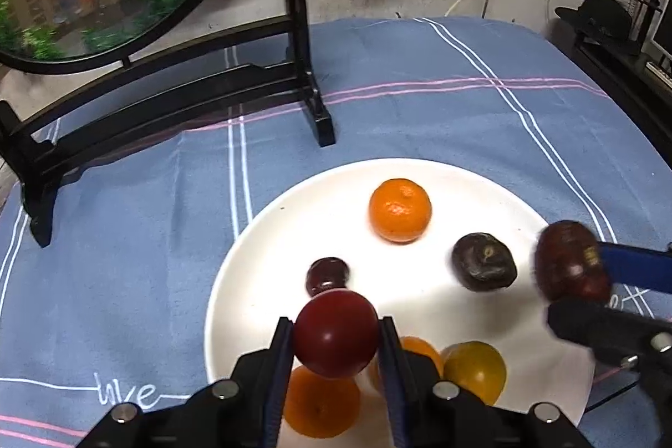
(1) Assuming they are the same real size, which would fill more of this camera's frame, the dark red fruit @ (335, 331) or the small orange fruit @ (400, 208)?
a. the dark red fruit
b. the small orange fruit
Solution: a.
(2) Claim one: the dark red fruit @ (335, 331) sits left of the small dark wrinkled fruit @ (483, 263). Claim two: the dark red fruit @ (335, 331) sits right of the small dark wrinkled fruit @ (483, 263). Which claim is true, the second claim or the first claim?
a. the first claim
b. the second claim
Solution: a.
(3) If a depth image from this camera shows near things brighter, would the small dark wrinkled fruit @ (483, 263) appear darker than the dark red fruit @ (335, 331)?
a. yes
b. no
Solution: a.
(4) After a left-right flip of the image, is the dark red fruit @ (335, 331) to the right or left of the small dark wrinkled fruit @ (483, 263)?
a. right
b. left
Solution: a.
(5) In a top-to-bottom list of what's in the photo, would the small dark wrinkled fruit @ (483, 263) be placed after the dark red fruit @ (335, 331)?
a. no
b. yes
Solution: a.
